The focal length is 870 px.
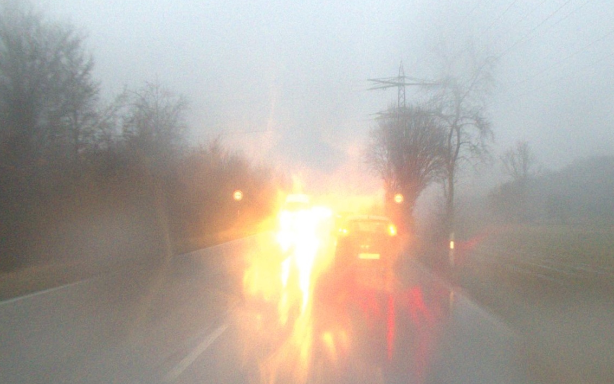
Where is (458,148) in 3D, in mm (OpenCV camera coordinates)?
(7690, -2087, 44179)

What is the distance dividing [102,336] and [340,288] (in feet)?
32.2

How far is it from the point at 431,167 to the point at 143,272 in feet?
114

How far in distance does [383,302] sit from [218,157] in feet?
126

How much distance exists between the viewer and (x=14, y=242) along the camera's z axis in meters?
26.4

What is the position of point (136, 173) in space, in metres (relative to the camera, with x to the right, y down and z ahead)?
(-8.43, -0.89, 44.11)

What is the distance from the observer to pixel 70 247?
3157 cm

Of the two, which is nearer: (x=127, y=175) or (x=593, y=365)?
(x=593, y=365)

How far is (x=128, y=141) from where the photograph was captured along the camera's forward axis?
44.4m

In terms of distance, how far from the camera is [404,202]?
57.1 meters

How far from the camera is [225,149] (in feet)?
189

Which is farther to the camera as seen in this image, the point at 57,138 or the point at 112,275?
the point at 57,138

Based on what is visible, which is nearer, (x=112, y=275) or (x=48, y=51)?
(x=112, y=275)

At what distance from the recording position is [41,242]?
1161 inches

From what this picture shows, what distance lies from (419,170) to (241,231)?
12279 mm

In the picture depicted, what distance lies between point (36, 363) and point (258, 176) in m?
48.8

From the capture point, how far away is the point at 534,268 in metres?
18.7

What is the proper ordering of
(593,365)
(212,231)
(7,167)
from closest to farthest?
(593,365), (7,167), (212,231)

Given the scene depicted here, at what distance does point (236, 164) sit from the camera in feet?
189

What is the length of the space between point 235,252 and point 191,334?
152ft

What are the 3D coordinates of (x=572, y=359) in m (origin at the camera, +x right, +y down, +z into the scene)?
(2.80, 1.69, 9.06)

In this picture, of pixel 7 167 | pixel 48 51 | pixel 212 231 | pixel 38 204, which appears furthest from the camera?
pixel 212 231

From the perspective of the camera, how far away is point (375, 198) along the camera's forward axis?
57.3 meters
